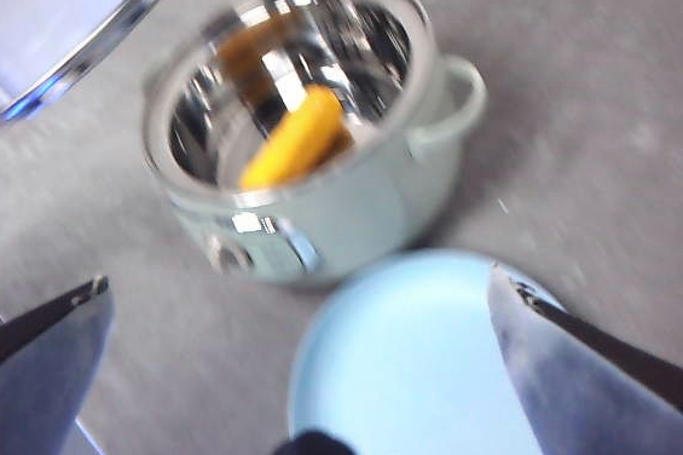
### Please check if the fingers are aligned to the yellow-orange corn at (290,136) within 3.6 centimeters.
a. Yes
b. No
b. No

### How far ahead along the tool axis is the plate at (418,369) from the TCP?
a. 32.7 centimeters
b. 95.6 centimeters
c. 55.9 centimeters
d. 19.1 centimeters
d. 19.1 centimeters

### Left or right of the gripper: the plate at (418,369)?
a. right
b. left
a. right

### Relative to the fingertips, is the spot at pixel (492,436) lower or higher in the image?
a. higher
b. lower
b. lower

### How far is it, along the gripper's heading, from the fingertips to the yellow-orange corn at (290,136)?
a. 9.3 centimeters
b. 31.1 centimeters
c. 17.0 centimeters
b. 31.1 centimeters

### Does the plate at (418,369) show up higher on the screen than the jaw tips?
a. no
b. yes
a. no

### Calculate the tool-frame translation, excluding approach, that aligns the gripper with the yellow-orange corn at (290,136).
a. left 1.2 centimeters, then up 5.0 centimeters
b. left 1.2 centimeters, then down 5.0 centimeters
b. left 1.2 centimeters, then down 5.0 centimeters

